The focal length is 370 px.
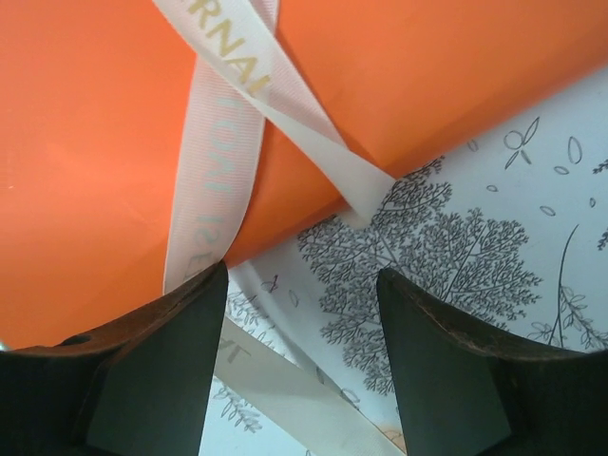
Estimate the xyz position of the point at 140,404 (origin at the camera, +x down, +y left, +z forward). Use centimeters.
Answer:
(3.5, 3.3, 7.3)

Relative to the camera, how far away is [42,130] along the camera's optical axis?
0.137 m

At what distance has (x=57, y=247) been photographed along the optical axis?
14.7cm

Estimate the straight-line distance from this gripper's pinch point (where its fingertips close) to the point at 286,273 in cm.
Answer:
1.7

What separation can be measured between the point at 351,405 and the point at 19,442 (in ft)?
0.454

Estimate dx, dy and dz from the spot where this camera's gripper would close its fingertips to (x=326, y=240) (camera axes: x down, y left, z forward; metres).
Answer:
(-0.013, -0.010, 0.011)

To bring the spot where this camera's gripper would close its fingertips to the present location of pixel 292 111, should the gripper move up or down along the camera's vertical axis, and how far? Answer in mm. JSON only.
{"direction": "up", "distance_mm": 56}

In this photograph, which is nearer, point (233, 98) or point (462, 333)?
point (462, 333)

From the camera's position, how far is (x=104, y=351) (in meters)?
0.063

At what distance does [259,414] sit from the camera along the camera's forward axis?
174mm

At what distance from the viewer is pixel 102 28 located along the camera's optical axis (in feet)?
0.417

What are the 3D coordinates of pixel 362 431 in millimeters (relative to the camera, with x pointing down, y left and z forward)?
(90, -25, 163)

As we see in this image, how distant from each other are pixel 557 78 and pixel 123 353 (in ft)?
0.481

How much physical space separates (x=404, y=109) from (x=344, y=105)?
0.019m

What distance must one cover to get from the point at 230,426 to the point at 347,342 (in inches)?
2.85

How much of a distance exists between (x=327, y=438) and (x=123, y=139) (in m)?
0.151

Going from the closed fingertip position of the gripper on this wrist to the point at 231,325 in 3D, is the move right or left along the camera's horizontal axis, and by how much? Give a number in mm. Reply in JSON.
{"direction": "left", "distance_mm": 32}

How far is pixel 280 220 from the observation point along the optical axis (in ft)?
0.454

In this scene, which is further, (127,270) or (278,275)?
(278,275)

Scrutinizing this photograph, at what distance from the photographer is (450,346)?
0.075m

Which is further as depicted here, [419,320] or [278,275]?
[278,275]

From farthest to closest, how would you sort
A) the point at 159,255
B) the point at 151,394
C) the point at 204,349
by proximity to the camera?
the point at 159,255, the point at 204,349, the point at 151,394

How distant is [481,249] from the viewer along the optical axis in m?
0.146

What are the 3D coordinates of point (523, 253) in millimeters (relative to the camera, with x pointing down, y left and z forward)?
(10, -84, 143)

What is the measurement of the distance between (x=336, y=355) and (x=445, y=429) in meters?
0.087

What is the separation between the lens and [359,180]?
0.420 ft

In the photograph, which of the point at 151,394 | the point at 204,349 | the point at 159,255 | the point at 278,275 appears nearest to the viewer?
the point at 151,394
